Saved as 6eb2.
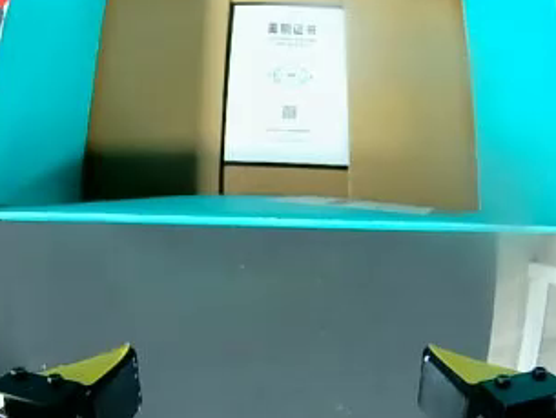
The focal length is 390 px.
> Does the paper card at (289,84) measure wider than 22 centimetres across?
Nope
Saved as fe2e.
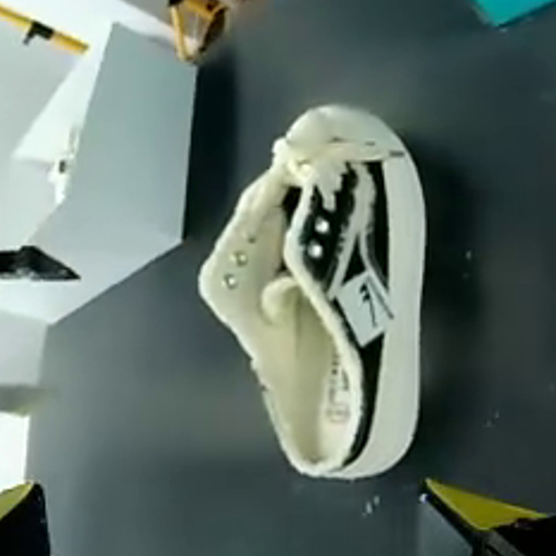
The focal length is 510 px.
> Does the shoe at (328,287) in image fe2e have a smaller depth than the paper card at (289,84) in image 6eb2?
Yep
